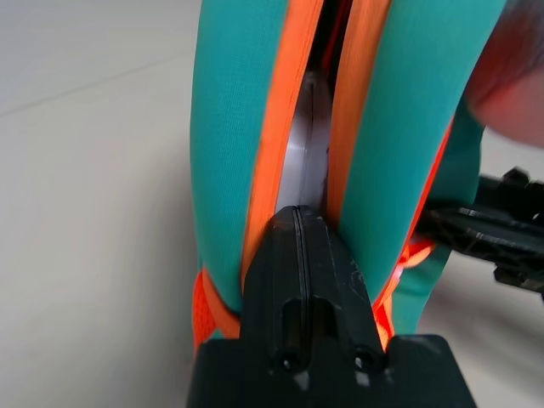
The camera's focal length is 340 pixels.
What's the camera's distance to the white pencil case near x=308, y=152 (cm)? That's 11.8 cm.
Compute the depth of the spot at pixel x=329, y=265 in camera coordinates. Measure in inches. Approximately 3.4 in.
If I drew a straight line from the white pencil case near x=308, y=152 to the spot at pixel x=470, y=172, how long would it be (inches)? I get 3.8 in.
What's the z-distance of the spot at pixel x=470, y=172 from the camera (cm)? Estimated at 16.5 cm.
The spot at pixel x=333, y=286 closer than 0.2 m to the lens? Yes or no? yes
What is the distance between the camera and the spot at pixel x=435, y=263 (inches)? Approximately 7.8 in.
